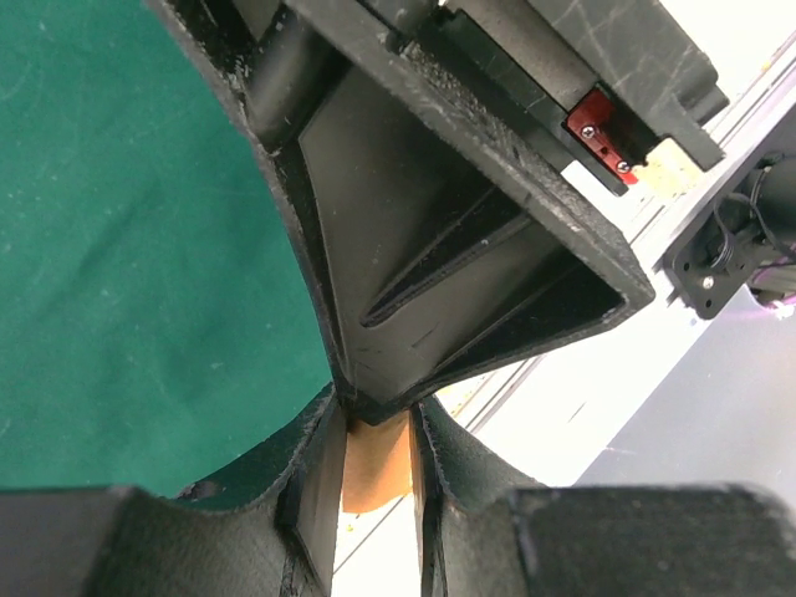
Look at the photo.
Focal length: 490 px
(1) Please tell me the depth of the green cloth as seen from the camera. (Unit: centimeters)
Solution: ~23.7 cm.
